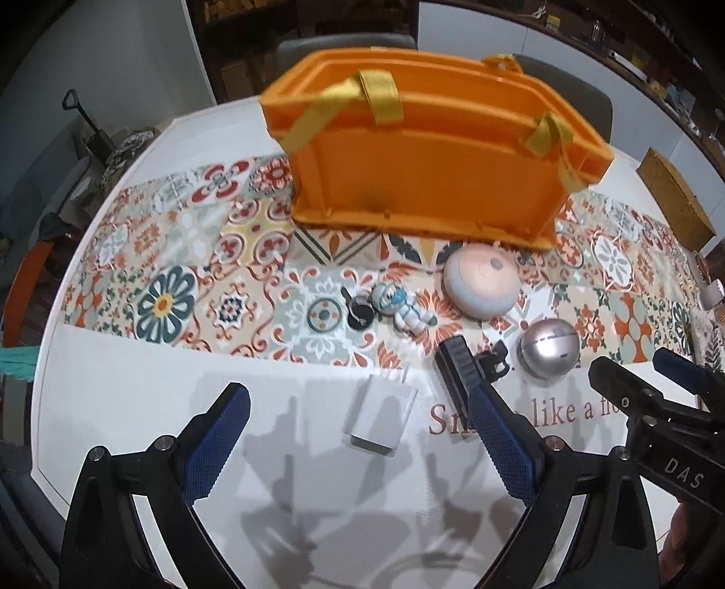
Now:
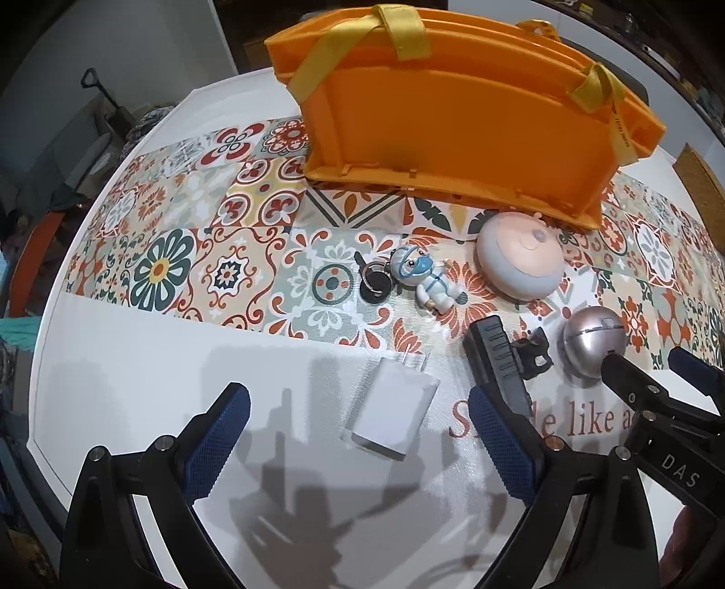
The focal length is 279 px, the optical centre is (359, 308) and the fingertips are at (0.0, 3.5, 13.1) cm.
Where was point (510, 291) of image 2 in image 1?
[472, 313]
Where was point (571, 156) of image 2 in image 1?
[525, 191]
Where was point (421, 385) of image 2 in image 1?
[403, 394]
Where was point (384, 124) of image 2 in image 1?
[362, 174]
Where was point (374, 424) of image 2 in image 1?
[368, 428]
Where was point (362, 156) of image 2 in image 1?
[343, 200]
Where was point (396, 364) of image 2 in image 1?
[382, 379]
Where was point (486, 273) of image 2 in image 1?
[452, 299]
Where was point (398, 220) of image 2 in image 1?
[376, 256]
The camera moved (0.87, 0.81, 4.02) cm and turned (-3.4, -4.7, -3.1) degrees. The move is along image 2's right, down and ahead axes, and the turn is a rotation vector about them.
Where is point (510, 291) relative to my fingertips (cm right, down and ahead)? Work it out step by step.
Match in image 1: (472, 313)
Lens distortion: too large to triangulate
Depth by eye ≈ 17.1 cm
Right of the camera ≈ 10.4 cm
Down from the camera ≈ -1.2 cm
From the fingertips = (right, down, depth) - fingertips = (10.4, -1.2, 17.1) - (0.0, 3.5, 13.1) = (10.4, -4.7, 4.0) cm
If I closed now, would that point be between the fingertips? no
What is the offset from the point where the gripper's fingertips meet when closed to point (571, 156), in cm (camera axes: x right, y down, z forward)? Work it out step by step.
Match in image 1: (525, 191)
Lens distortion: too large to triangulate
Depth by eye ≈ 14.0 cm
Right of the camera ≈ 16.0 cm
Down from the camera ≈ -11.5 cm
From the fingertips = (right, down, depth) - fingertips = (16.0, -11.5, 14.0) - (0.0, 3.5, 13.1) = (16.0, -15.0, 0.9) cm
If I closed now, would that point be between the fingertips? no
